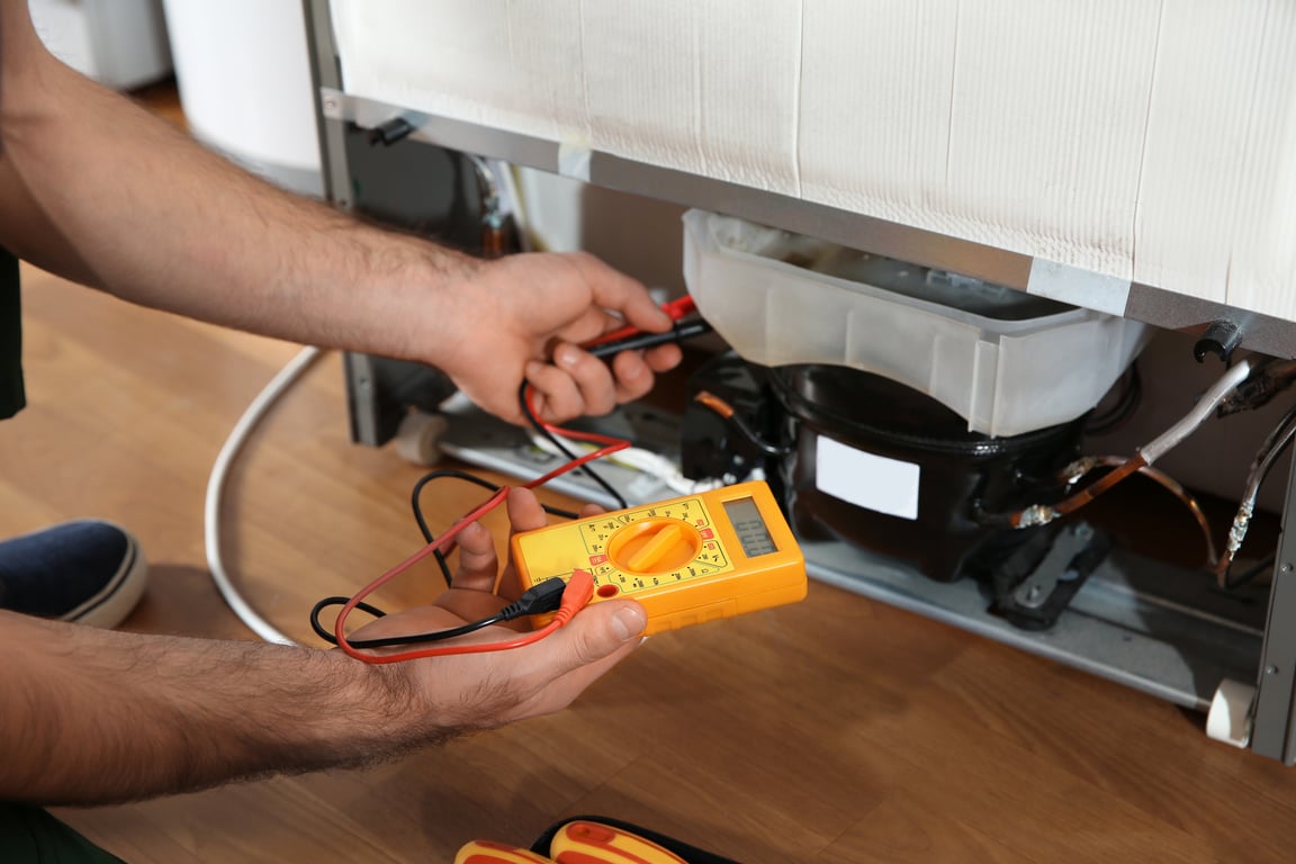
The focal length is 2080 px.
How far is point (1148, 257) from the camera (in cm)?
87.2
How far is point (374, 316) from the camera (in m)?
1.026
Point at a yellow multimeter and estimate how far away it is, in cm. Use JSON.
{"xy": [678, 556], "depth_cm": 89.9}
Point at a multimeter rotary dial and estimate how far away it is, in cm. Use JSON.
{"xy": [654, 546], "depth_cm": 89.3}
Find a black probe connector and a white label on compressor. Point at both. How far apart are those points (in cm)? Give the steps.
Black probe connector: at (653, 339), depth ≈ 107.1 cm
White label on compressor: at (866, 478), depth ≈ 102.9 cm
Offset across the image ≈ 12.7 cm
Depth offset = 107.1 - 102.9 = 4.2 cm
Total distance = √(offset across the image² + depth offset²) = √(12.7² + 4.2²) = 13.4 cm
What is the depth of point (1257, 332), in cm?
86.3
